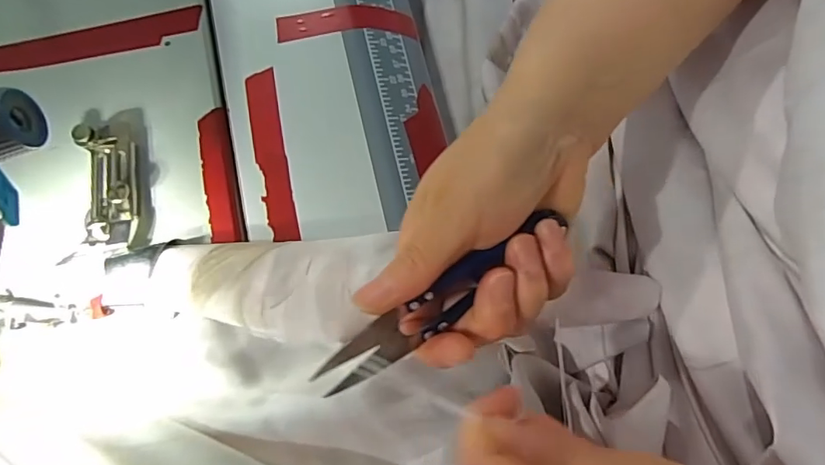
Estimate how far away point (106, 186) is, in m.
0.272
